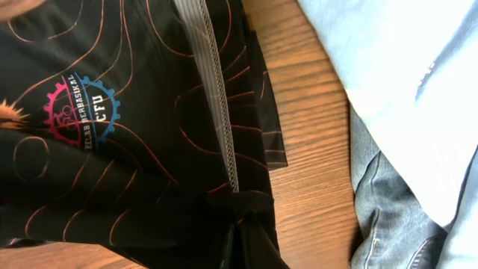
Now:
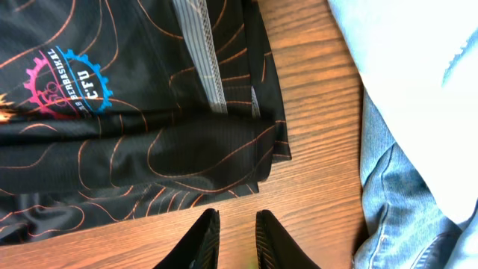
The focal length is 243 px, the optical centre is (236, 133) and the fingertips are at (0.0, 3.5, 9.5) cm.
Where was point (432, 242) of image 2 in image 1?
[422, 246]
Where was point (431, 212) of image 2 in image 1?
[417, 216]
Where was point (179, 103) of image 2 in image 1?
[183, 128]
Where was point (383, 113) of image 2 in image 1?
[368, 126]
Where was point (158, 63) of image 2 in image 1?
[167, 85]
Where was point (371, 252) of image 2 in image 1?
[365, 256]
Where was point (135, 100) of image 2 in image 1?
[138, 125]
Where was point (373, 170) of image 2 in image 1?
[363, 177]
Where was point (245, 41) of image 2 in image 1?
[248, 61]
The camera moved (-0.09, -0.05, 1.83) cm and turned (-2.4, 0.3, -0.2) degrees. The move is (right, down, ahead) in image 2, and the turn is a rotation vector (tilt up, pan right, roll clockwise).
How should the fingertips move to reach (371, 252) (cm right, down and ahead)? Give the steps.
Same point in image 1: (365, 256)
Lens distortion: small, but there's too little parallax to triangulate reliably
Depth ≈ 24.6 cm
Right of the camera ≈ 13.8 cm
Down from the camera ≈ 12.2 cm
Offset = (right, down, depth) - fingertips = (13.8, 12.2, 24.6) - (0.0, 3.5, 9.5) = (13.8, 8.7, 15.1) cm
Between the fingers? no
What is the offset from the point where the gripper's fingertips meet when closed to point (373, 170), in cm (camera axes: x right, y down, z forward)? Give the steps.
Same point in image 1: (363, 177)
Lens distortion: small
Corrected for the turn = (363, 177) rotated by (2.4, -0.3, 0.2) degrees = (360, 167)
Parallax in x = 360 - 373 = -13 px
Pixels from centre = 360 - 236 = 124 px
Depth = (focal length · move right - pixels from centre · move ahead) / parallax = (243 · (-0.09) - 124 · 1.83) / (-13) = (-21.87 - 226.92) / (-13) = -248.79 / (-13) = 19.1 cm
Right of the camera = (x - centre x) · depth / focal length = (373 - 236) · 19.1 / 243 = 10.8 cm
Down from the camera = (y - centre y) · depth / focal length = (170 - 133) · 19.1 / 243 = 2.9 cm
Offset = (right, down, depth) - fingertips = (10.8, 2.9, 19.1) - (0.0, 3.5, 9.5) = (10.8, -0.6, 9.6) cm
Between the fingers? no
